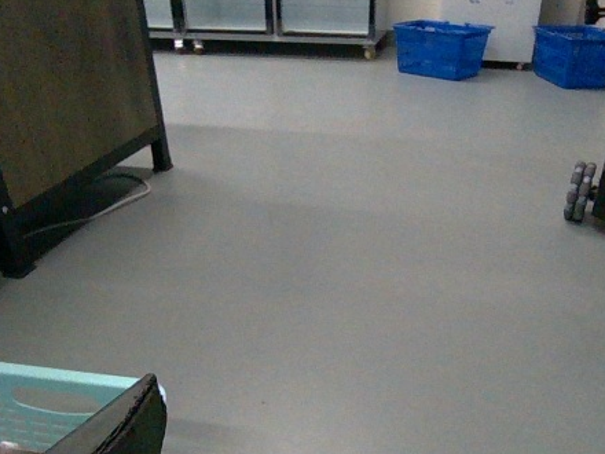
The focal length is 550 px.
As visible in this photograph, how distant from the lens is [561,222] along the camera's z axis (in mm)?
1364

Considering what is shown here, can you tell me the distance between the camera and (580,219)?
135.2 centimetres

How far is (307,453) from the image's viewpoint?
75.1 cm

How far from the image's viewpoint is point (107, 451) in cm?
8.0

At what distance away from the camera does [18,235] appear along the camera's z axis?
1153 mm
